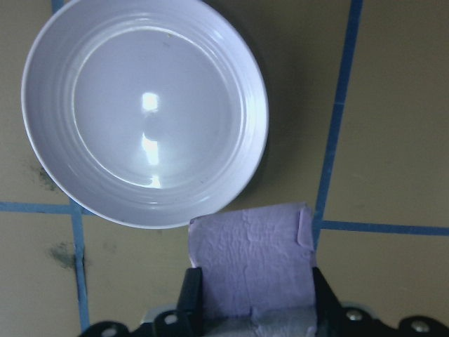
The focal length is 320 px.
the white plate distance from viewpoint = 28.5 centimeters
